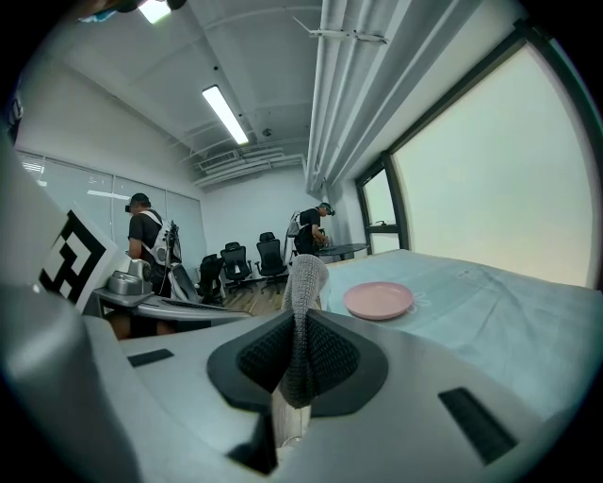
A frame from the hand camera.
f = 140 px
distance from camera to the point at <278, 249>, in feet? 9.6 ft
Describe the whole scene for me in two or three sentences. A gripper in the foreground pinches a grey fabric item next to a table covered with a pale blue cloth, where a pink plate sits. Behind it, two people in dark clothes and headgear stand at tables, with black office chairs near the back wall. There are large windows on the right and pipes and strip lights on the ceiling.
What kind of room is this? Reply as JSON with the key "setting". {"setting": "indoor office or workshop-style room"}
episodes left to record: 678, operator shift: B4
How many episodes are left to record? There are 678 episodes left to record.
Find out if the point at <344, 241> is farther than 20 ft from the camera no
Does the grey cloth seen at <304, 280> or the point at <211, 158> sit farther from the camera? the point at <211, 158>
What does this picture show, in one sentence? A wrist or hand-held gripper camera view of a gripper holding a grey cloth-like item beside a table with a pink plate, with two people working in the room behind.
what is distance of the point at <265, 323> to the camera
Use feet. 0.3 ft
